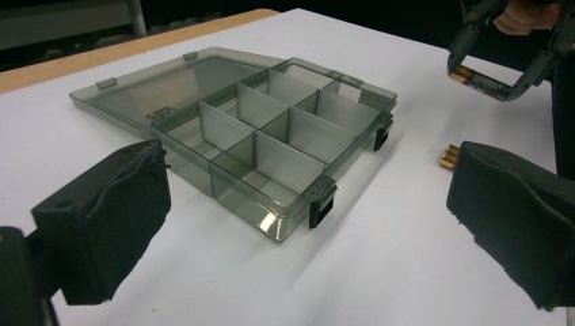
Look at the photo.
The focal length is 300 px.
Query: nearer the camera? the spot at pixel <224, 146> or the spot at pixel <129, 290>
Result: The spot at pixel <129, 290>.
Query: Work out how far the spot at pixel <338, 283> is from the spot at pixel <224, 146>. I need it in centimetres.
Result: ~14.7 cm.
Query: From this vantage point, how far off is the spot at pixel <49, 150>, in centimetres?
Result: ~24.7 cm.
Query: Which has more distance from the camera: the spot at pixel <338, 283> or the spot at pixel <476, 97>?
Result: The spot at pixel <476, 97>.
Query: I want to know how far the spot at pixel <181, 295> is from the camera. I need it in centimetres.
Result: ~16.9 cm.
